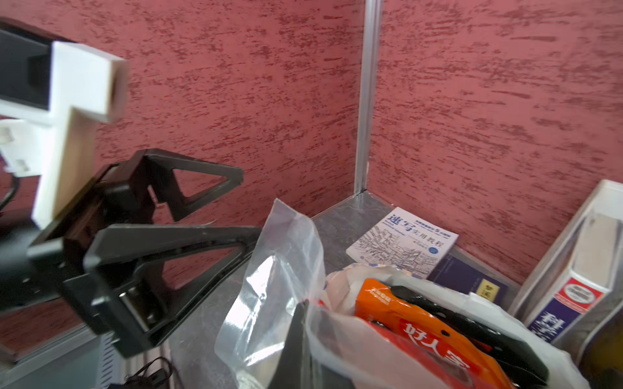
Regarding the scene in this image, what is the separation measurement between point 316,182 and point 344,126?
0.19 metres

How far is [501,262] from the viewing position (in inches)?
21.92

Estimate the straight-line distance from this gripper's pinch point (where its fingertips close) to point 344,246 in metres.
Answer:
0.57

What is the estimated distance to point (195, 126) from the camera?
472 millimetres

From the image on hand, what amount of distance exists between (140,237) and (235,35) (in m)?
0.47

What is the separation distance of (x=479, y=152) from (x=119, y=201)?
0.65 m

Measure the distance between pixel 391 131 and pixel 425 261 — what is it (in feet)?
1.21

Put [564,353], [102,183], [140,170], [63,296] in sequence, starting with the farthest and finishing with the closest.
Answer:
1. [564,353]
2. [140,170]
3. [102,183]
4. [63,296]

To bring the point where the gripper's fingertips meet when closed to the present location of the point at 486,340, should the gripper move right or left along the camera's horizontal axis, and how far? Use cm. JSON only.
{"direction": "right", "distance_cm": 18.4}

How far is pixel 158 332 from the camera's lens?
0.12 metres

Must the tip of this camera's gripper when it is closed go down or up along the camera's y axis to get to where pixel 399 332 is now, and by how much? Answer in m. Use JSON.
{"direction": "down", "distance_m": 0.118}

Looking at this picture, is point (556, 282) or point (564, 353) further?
point (556, 282)

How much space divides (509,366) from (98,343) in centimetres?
72.5

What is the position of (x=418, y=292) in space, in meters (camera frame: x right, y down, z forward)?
(0.134, 0.115, 0.263)

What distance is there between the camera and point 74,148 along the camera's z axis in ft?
0.37

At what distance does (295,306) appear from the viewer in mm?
83

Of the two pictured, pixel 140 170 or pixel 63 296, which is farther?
pixel 140 170

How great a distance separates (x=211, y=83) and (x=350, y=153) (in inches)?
19.61

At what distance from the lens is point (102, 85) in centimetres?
10.5

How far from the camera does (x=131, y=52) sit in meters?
0.37

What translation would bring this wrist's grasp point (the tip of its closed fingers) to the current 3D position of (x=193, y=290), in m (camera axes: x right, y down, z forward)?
(-0.068, 0.005, 0.035)

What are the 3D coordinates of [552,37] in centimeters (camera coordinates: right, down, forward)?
(40.8, -23.8, 36.2)

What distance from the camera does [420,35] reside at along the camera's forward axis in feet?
1.72

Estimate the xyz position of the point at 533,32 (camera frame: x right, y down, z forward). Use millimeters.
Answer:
(392, -254, 377)

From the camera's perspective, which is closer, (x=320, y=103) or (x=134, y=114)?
(x=134, y=114)

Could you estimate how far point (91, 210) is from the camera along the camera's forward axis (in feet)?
0.42

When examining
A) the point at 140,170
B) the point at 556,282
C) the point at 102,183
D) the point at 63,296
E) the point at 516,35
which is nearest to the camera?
the point at 63,296
